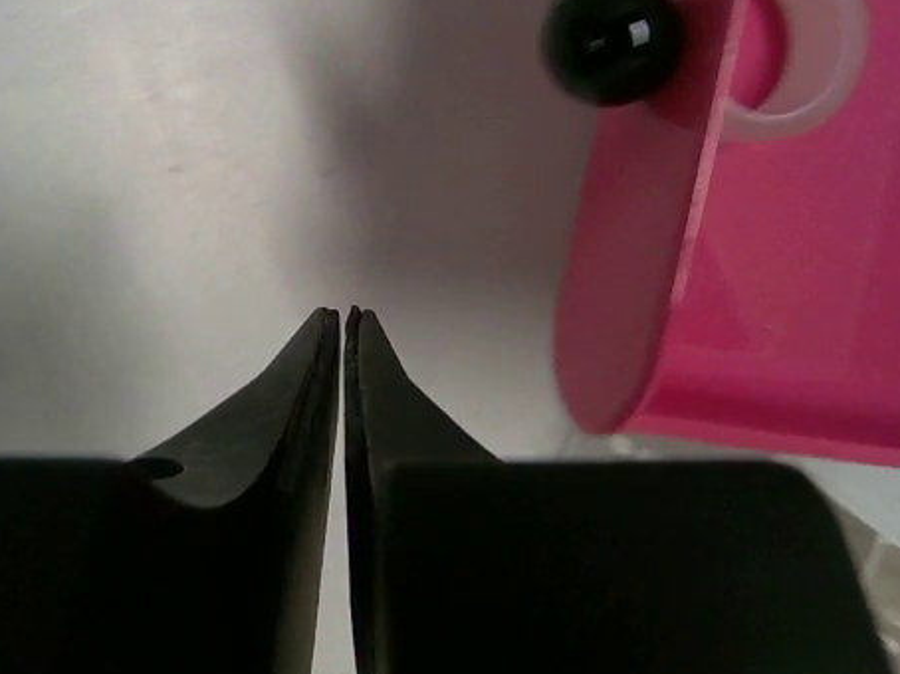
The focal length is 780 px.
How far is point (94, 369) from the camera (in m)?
0.249
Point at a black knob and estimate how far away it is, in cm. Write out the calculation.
Pixel: (615, 28)
Edge pixels: (544, 38), (682, 38)
Apparent size = 682 - 544 = 138 px
Real size ≈ 3.0 cm
Depth = focal length · real size / apparent size = 780 · 3.0 / 138 = 17.0 cm
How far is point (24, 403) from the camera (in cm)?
24.2
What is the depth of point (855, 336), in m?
0.208
